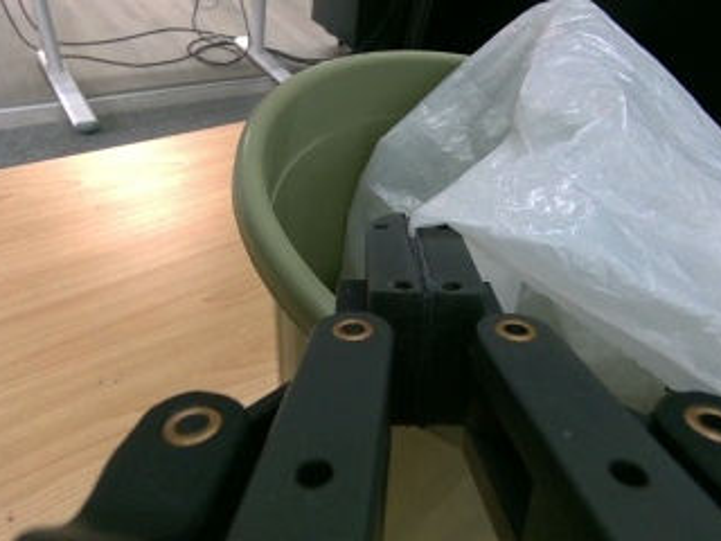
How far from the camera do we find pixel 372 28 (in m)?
1.817

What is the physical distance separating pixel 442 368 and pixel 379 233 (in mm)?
36

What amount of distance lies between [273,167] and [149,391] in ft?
0.630

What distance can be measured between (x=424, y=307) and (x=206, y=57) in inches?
84.35

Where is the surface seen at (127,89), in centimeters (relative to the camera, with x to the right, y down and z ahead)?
(-80.1, -62.5, 169.4)

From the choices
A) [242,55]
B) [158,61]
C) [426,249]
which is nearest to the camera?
[426,249]

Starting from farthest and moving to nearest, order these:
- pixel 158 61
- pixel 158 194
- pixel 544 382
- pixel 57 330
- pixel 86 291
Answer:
pixel 158 61, pixel 158 194, pixel 86 291, pixel 57 330, pixel 544 382

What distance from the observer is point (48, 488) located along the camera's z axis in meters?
0.254

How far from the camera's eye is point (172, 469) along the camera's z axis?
0.054 m

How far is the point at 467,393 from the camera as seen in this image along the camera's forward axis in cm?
8.5

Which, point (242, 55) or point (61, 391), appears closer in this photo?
point (61, 391)

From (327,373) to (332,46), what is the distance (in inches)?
93.04

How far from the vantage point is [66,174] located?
1.387 ft

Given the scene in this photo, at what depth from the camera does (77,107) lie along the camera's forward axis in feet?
4.931

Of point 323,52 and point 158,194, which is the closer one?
point 158,194

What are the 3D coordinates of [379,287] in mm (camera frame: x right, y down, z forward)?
(3, 3, 87)

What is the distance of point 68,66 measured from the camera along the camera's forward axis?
1.729 metres

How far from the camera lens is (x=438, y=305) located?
8.5 cm

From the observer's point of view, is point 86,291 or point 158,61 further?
point 158,61

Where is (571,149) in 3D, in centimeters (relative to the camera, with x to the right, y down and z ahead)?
(6.2, -3.5, 14.0)

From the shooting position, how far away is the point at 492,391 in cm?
7.0

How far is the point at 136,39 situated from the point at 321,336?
2.276 m

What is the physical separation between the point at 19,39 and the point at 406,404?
88.59 inches
